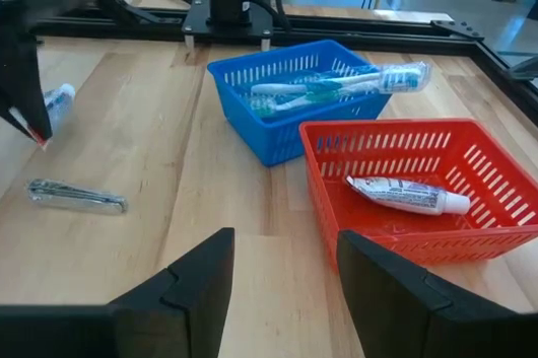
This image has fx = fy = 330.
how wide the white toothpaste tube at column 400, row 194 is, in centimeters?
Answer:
approx. 2.3 centimeters
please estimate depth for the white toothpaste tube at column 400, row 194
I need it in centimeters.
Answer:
approx. 25.6 centimeters
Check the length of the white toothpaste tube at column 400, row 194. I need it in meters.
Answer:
approx. 0.095 meters
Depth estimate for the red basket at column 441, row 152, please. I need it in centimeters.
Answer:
approx. 28.6 centimeters
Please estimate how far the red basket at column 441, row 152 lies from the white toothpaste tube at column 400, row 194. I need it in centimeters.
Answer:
approx. 6.7 centimeters
